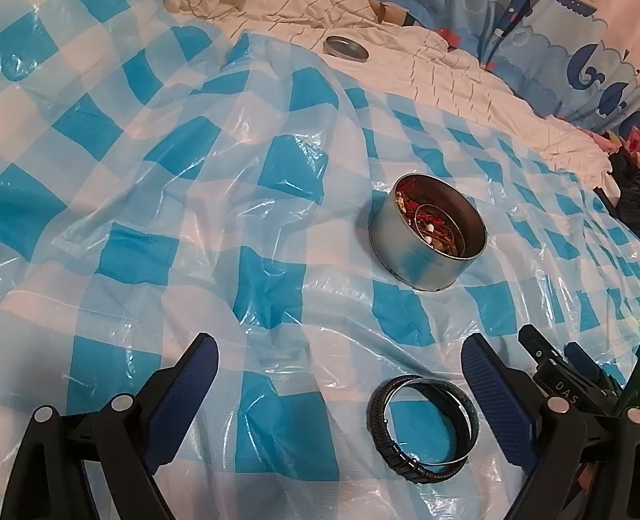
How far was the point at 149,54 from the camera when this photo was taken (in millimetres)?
266

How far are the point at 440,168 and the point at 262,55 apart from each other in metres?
0.266

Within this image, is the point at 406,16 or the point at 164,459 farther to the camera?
the point at 406,16

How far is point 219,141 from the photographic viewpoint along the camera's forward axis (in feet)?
0.810

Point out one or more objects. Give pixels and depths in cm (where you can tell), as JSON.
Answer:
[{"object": "blue-and-white checked plastic sheet", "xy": [185, 203], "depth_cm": 22.7}, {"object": "round metal tin", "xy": [427, 236]}, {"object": "white striped quilt", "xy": [444, 73], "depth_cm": 66.1}]

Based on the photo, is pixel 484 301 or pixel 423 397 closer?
pixel 423 397

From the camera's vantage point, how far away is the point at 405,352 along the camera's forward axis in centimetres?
21.7

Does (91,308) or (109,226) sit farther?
(109,226)

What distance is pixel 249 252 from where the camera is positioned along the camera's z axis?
0.226 m

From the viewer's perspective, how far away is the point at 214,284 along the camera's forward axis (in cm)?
21.2

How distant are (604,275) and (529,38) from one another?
33.37 inches

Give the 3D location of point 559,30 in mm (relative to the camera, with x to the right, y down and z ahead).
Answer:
(761, -736, 599)

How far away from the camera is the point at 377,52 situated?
0.618m

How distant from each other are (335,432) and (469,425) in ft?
0.336

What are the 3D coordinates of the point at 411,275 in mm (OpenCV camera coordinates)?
(75, 13, 256)

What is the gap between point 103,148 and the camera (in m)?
0.207

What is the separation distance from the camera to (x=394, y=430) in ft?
0.586

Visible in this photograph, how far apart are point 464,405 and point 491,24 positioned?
1.122 metres
